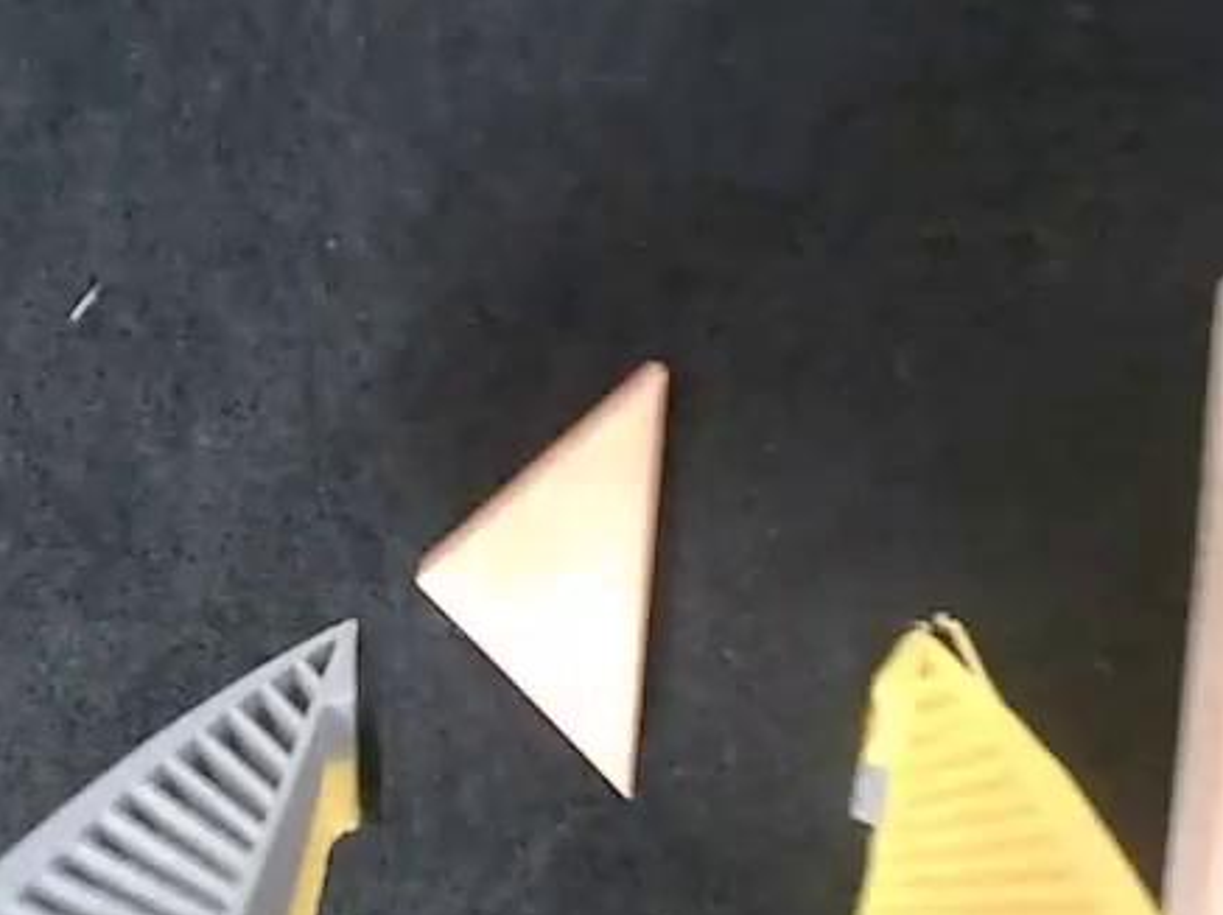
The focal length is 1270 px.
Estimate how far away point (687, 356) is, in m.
0.13
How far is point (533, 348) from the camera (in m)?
0.13
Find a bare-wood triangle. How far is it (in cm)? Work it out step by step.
Pixel: (566, 572)
Edges: (419, 561), (651, 581)
Span in pixels = sqrt((651 - 419)**2 + (581 - 561)**2) = 233 px
Physical span ~ 2.6 cm
Depth = focal length * physical span / span in pixels = 1270 * 2.6 / 233 = 14.2 cm
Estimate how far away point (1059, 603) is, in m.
0.14
